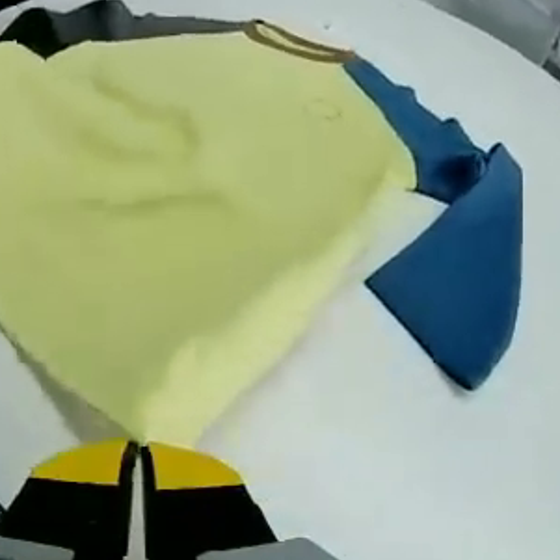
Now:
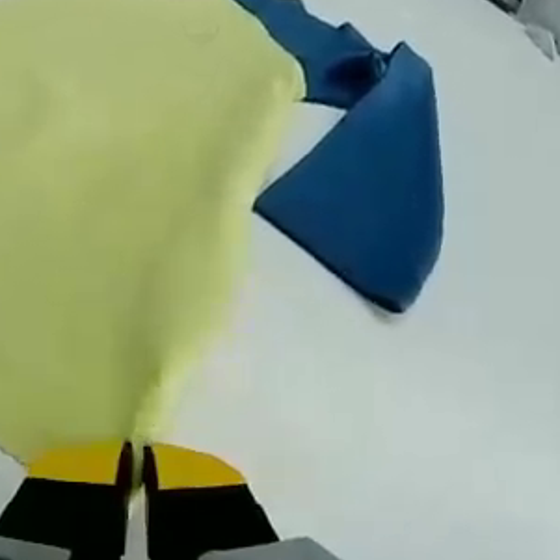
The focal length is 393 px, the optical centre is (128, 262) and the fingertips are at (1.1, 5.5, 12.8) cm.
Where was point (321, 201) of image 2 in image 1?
[419, 284]
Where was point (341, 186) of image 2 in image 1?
[437, 274]
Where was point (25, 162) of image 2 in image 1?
[156, 190]
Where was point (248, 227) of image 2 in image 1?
[352, 291]
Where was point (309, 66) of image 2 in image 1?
[420, 159]
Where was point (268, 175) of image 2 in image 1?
[376, 252]
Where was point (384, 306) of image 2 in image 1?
[458, 381]
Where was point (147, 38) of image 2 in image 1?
[279, 109]
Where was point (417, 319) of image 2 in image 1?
[485, 398]
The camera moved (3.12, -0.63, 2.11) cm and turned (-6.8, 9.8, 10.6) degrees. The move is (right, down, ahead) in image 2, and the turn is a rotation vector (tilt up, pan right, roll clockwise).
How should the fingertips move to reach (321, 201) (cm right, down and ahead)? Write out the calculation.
Same point in image 1: (419, 284)
Lens distortion: too large to triangulate
Estimated depth: about 17.6 cm
Right of the camera: about 9.5 cm
Down from the camera: about -3.0 cm
From the fingertips = (right, down, depth) - fingertips = (9.5, -3.0, 17.6) - (1.1, 5.5, 12.8) = (8.4, -8.5, 4.8) cm
Between the fingers? no
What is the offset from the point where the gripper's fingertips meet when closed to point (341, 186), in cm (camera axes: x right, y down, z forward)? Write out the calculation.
Same point in image 1: (437, 274)
Lens distortion: too large to triangulate
Estimated depth: about 17.9 cm
Right of the camera: about 10.9 cm
Down from the camera: about -3.9 cm
From the fingertips = (right, down, depth) - fingertips = (10.9, -3.9, 17.9) - (1.1, 5.5, 12.8) = (9.8, -9.4, 5.1) cm
Between the fingers? no
